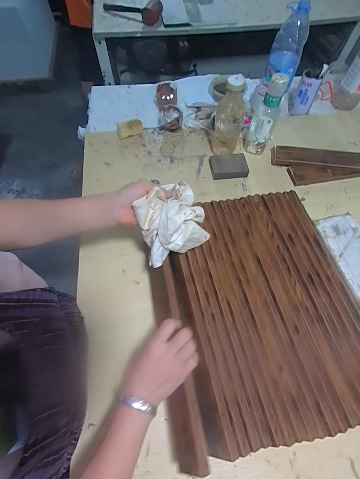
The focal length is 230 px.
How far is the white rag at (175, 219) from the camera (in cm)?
42.7
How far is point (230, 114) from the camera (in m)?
0.581
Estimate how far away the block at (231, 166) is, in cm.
66.9
